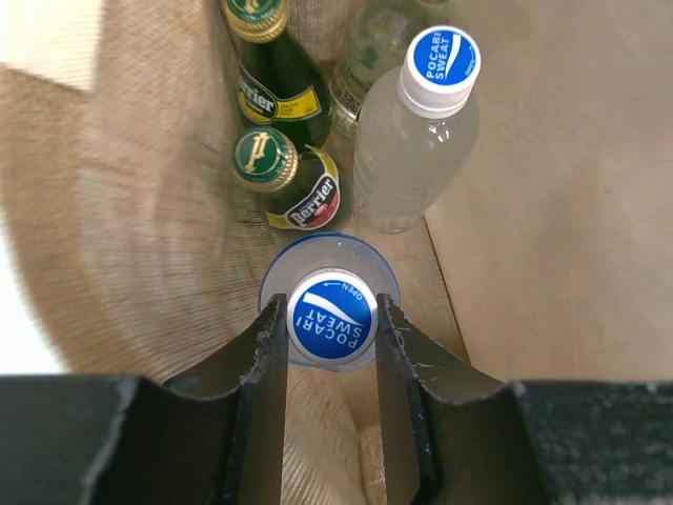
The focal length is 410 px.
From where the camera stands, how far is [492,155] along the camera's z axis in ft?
0.93

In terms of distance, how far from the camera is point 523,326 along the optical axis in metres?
0.28

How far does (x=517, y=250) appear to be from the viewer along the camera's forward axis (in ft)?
0.93

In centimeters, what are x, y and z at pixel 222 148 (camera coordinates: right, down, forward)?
(-6.5, -5.9, 22.5)

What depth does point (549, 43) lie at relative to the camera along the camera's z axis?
0.700ft

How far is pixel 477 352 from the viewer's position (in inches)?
13.38

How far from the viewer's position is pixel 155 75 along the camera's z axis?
0.16 meters

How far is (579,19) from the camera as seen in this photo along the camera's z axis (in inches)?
7.64

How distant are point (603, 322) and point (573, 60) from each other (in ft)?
0.45

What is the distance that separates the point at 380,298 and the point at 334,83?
224mm

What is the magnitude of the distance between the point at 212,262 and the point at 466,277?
0.21 metres

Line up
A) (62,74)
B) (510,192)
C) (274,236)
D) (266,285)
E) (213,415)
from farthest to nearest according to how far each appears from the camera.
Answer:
(274,236) > (510,192) > (266,285) > (62,74) > (213,415)

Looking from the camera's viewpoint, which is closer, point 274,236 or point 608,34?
point 608,34

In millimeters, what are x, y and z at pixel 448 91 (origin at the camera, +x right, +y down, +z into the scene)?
(42, -64, 160)

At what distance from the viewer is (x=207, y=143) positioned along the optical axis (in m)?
0.21

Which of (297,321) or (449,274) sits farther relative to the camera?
(449,274)

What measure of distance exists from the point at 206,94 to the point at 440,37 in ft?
0.38
